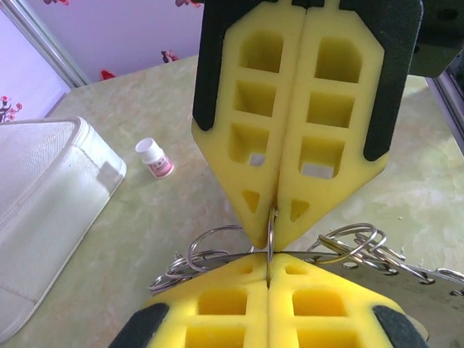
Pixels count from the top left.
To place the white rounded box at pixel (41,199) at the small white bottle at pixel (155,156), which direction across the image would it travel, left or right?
right
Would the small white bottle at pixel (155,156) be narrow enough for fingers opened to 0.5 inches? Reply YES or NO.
NO
